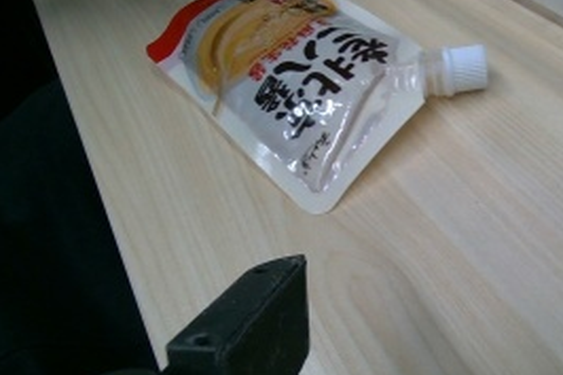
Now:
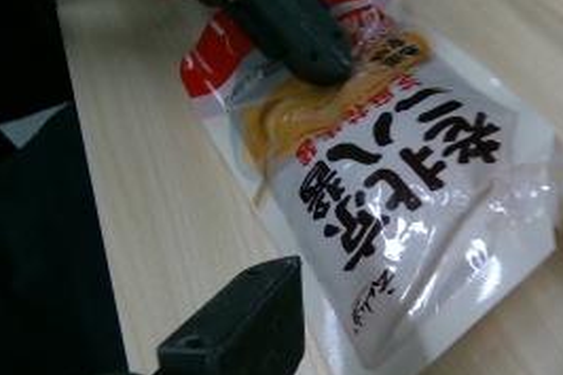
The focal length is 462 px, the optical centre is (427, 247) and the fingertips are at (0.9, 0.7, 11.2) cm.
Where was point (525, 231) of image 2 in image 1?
[407, 96]
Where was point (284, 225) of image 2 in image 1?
[242, 123]
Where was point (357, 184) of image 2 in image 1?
[297, 84]
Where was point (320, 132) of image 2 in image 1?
[263, 55]
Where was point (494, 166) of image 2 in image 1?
[385, 65]
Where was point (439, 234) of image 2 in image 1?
[354, 103]
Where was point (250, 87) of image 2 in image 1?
[197, 35]
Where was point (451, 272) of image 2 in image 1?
[364, 123]
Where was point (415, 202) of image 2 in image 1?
[337, 88]
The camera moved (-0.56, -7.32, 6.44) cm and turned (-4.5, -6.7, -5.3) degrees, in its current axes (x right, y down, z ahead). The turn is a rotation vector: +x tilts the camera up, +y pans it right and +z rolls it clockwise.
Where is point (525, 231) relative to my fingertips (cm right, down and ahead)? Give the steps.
In image 1: (407, 96)
Lens distortion: small
Corrected for the turn = (407, 96) rotated by (4.5, 6.7, 5.3) degrees = (478, 55)
Disparity in y = 55 − 231 = -176 px
Pixels from centre = 55 − 247 = -192 px
Depth = (focal length × move down − pixels from centre × move ahead) ÷ disparity = (462 × (-7.32) − (-192) × 6.44) ÷ (-176) = (-3381.84 − (-1236.48)) ÷ (-176) = -2145.36 ÷ (-176) = 12.2 cm
Right of the camera = (x − centre x) × depth ÷ focal length = (525 − 427) × 12.2 ÷ 462 = 2.6 cm
Down from the camera = (y − centre y) × depth ÷ focal length = (231 − 247) × 12.2 ÷ 462 = -0.4 cm
Offset = (right, down, depth) − fingertips = (2.6, -0.4, 12.2) − (0.9, 0.7, 11.2) = (1.7, -1.1, 1.0) cm
Between the fingers? maybe
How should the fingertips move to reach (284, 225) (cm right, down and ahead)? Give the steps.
In image 1: (242, 123)
Lens distortion: small
Corrected for the turn = (242, 123) rotated by (4.5, 6.7, 5.3) degrees = (312, 75)
Disparity in y = 75 − 225 = -150 px
Pixels from centre = 75 − 247 = -172 px
Depth = (focal length × move down − pixels from centre × move ahead) ÷ disparity = (462 × (-7.32) − (-172) × 6.44) ÷ (-150) = (-3381.84 − (-1107.68)) ÷ (-150) = -2274.16 ÷ (-150) = 15.2 cm
Right of the camera = (x − centre x) × depth ÷ focal length = (284 − 427) × 15.2 ÷ 462 = -4.7 cm
Down from the camera = (y − centre y) × depth ÷ focal length = (225 − 247) × 15.2 ÷ 462 = -0.7 cm
Offset = (right, down, depth) − fingertips = (-4.7, -0.7, 15.2) − (0.9, 0.7, 11.2) = (-5.6, -1.4, 4.0) cm
Between the fingers? no
